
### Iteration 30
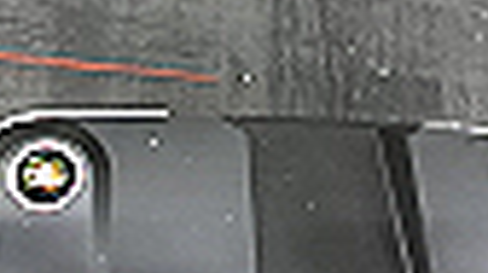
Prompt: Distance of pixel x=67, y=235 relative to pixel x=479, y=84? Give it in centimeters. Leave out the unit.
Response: 83.2

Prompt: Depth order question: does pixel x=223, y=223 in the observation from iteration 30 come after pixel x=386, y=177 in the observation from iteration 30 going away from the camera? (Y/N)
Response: N

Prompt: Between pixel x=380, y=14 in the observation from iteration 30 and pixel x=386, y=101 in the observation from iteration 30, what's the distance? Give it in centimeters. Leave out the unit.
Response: 16.4


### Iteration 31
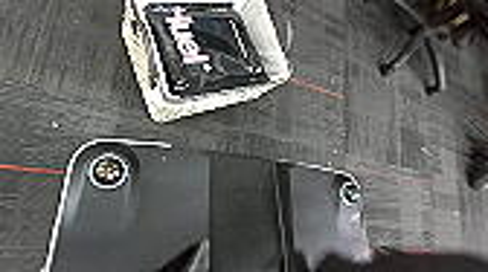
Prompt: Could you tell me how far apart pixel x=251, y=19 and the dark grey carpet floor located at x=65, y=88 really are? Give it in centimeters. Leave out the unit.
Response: 55.0


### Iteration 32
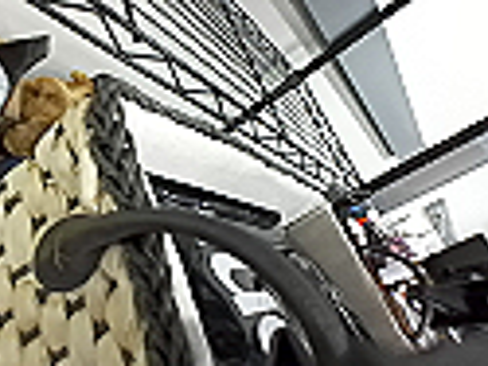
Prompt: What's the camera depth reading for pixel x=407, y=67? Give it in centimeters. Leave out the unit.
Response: 99.9


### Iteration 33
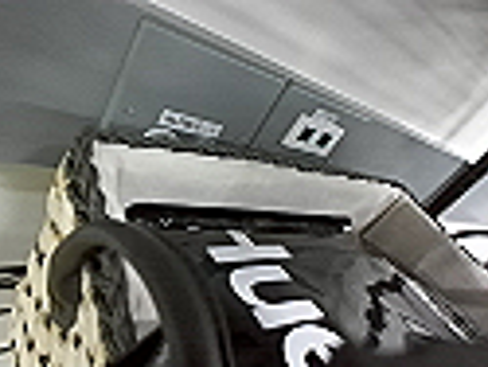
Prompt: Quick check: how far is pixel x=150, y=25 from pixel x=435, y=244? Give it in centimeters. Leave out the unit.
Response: 35.7

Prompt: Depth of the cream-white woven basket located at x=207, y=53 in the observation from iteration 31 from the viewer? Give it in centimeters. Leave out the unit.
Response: 65.6

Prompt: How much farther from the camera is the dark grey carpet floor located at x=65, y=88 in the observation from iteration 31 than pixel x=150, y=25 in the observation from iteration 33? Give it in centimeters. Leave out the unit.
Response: 41.9

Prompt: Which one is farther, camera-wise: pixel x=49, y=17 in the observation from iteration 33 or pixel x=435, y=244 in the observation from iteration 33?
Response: pixel x=435, y=244 in the observation from iteration 33

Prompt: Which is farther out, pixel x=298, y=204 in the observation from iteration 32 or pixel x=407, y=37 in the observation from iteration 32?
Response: pixel x=407, y=37 in the observation from iteration 32

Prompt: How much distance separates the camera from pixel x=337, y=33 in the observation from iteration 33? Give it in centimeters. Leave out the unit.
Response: 34.7

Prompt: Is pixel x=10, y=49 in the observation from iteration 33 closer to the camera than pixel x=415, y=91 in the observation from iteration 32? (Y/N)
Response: Y

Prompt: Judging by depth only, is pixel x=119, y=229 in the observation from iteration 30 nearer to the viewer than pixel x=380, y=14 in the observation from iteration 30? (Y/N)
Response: Y

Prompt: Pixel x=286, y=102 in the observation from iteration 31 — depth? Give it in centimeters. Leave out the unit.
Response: 97.2

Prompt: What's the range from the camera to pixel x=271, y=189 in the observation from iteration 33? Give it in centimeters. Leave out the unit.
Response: 31.2

